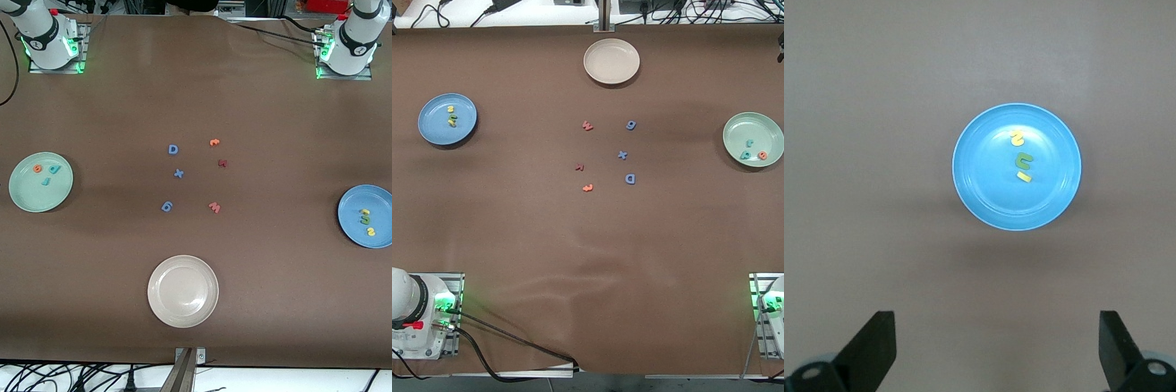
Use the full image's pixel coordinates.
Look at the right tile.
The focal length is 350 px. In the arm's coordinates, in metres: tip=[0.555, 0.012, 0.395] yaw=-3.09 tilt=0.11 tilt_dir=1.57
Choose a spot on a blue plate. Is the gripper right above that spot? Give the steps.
Blue plate: at (984, 175)
Where the gripper would land: (1015, 178)
Gap right in the picture: about -0.047 m
Gap up in the picture: about 0.005 m
Picture right, in the arm's axes = (cos(yaw), sin(yaw)) = (cos(-3.09), sin(-3.09)) = (-0.999, -0.052)
Picture up, in the arm's axes = (-sin(yaw), cos(yaw)) = (0.052, -0.999)
Move = gap right * picture right + gap up * picture up = -0.047 * (-0.999, -0.052) + 0.005 * (0.052, -0.999) = (0.047, -0.003) m
Goal = tip + move = (0.555, 0.012) + (0.047, -0.003) = (0.602, 0.009) m
Length of the move = sqrt(0.047^2 + (-0.003)^2) = 0.047 m
Lined up (within 0.02 m)? 0.047 >= 0.02, so no
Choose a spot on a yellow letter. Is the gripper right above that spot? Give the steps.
Yellow letter: at (1017, 138)
Where the gripper would land: (1015, 178)
Gap right in the picture: about 0.006 m
Gap up in the picture: about 0.063 m
Picture right, in the arm's axes = (cos(yaw), sin(yaw)) = (cos(-3.09), sin(-3.09)) = (-0.999, -0.052)
Picture up, in the arm's axes = (-sin(yaw), cos(yaw)) = (0.052, -0.999)
Move = gap right * picture right + gap up * picture up = 0.006 * (-0.999, -0.052) + 0.063 * (0.052, -0.999) = (-0.003, -0.063) m
Goal = tip + move = (0.555, 0.012) + (-0.003, -0.063) = (0.552, -0.051) m
Length of the move = sqrt((-0.003)^2 + (-0.063)^2) = 0.063 m
Lined up (within 0.02 m)? 0.063 >= 0.02, so no
